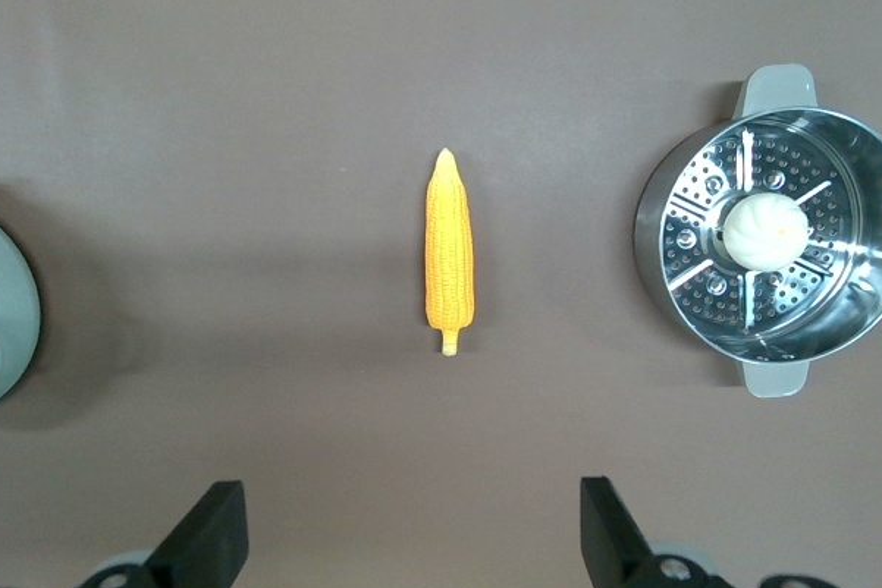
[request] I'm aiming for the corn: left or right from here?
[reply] right
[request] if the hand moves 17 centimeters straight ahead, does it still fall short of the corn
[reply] yes
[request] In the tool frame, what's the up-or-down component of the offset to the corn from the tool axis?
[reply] 3.5 centimeters up
